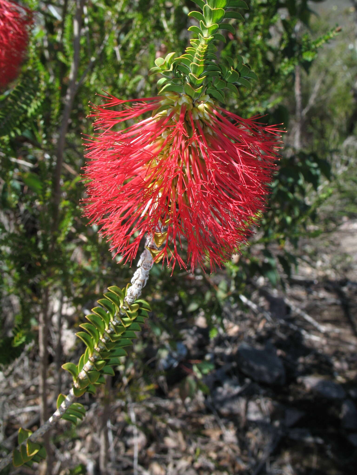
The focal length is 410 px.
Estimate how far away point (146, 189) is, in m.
0.16
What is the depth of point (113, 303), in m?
0.15
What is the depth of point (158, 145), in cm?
15.8
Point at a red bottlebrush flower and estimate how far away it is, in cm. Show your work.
Pixel: (177, 176)
Endpoints: (86, 171), (269, 182)
Span in pixels = sqrt((269 - 86)**2 + (182 - 171)**2) = 183 px
Physical span ~ 7.0 cm
Depth = focal length * physical span / span in pixels = 410 * 7.0 / 183 = 15.7 cm
